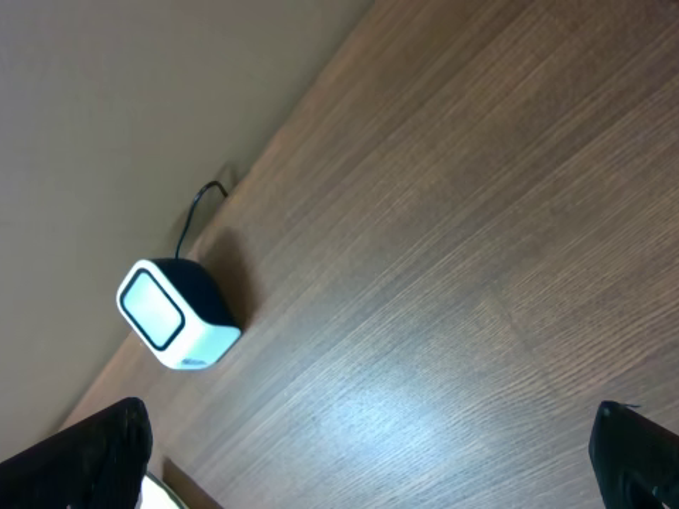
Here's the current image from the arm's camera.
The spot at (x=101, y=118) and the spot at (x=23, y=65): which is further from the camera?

the spot at (x=101, y=118)

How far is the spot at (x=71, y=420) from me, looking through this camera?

81.2 cm

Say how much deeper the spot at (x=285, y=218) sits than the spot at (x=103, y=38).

13.3 cm

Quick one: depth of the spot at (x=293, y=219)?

49.6 cm

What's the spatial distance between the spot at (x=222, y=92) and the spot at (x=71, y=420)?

66.4 cm

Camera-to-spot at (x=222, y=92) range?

45.8 cm

